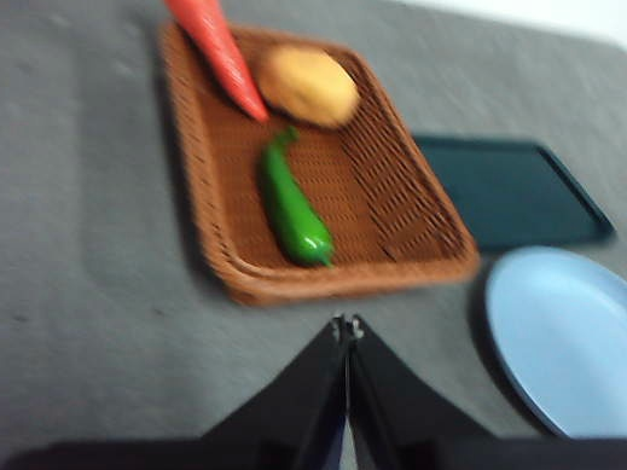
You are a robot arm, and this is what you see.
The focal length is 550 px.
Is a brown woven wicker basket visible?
yes
